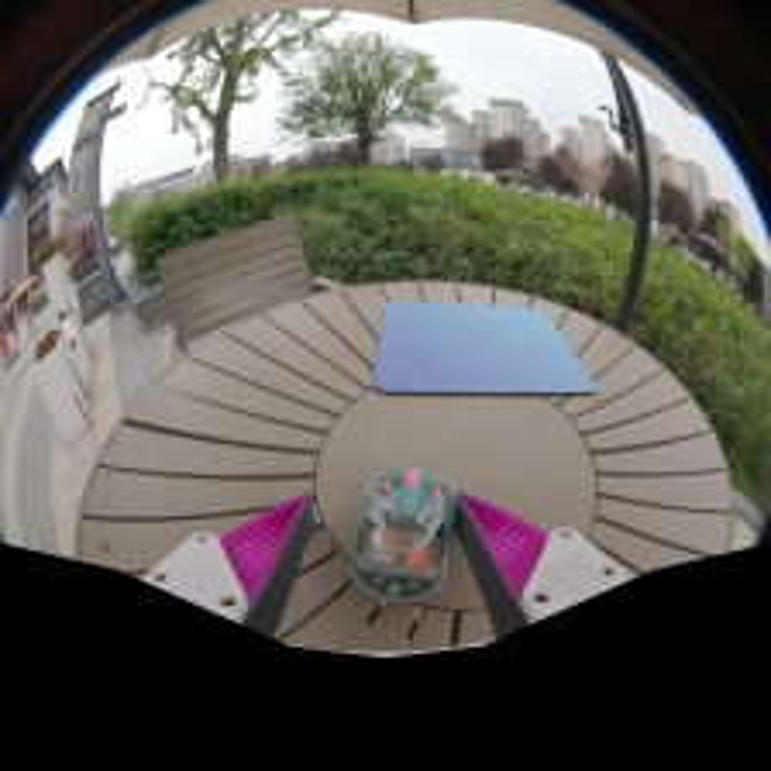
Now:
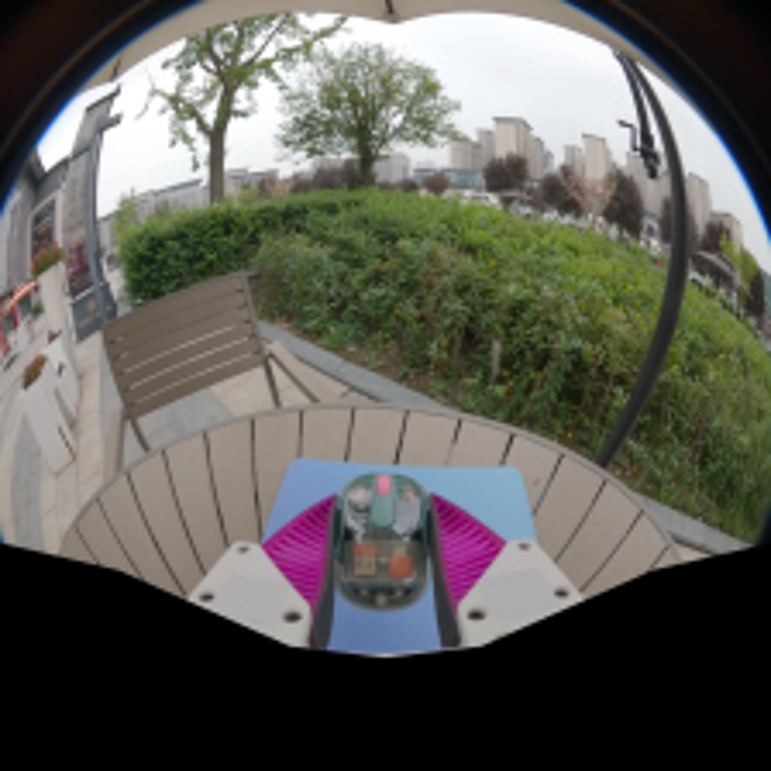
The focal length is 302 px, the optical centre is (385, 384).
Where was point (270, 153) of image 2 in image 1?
[270, 136]
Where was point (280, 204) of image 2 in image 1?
[287, 182]
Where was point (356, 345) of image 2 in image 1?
hidden
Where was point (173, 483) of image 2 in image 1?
[278, 327]
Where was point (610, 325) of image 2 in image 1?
[602, 275]
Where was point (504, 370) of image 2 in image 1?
hidden
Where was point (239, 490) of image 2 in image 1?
[344, 321]
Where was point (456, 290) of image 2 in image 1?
[463, 250]
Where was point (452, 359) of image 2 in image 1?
hidden
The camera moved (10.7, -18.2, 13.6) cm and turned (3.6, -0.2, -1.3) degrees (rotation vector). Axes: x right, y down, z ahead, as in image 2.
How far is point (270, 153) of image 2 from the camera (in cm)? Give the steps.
In image 1: (270, 136)
Lens distortion: too large to triangulate
Depth ~ 378.1 cm
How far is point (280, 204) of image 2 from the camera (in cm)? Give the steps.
In image 1: (287, 182)
Lens distortion: too large to triangulate
Depth ~ 281.1 cm
